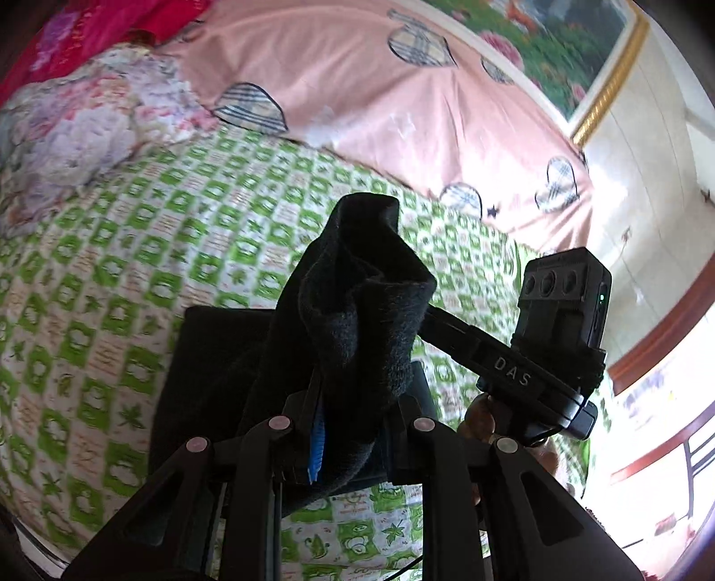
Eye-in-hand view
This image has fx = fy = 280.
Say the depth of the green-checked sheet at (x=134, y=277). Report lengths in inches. I'd say 9.9 inches.
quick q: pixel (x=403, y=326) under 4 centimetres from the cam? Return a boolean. false
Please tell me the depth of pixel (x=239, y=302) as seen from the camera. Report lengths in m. About 0.307 metres.
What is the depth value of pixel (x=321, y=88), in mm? 450 millimetres or so.
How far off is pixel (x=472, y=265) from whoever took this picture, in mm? It's about 631 millimetres away.
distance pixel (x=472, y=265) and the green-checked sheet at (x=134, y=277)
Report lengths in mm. They're about 675 millimetres apart.
